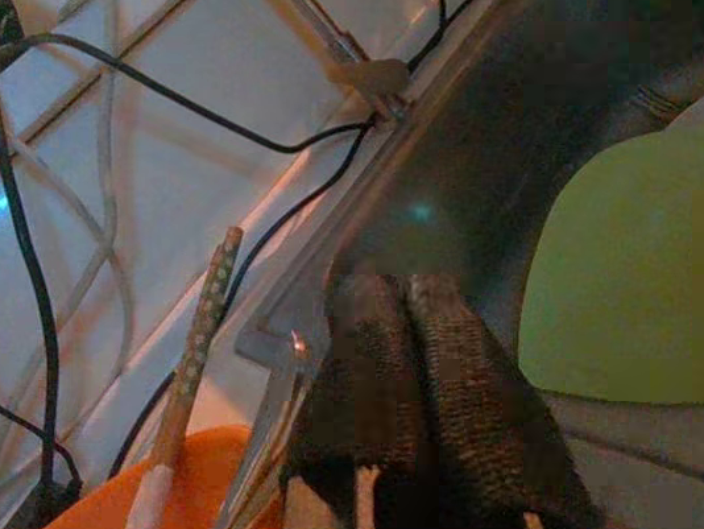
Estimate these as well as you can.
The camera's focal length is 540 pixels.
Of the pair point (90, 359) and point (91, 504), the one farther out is point (90, 359).
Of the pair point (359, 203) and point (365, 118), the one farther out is point (365, 118).
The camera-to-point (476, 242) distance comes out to 18.1 in.
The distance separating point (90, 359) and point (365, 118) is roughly 12.3 in.
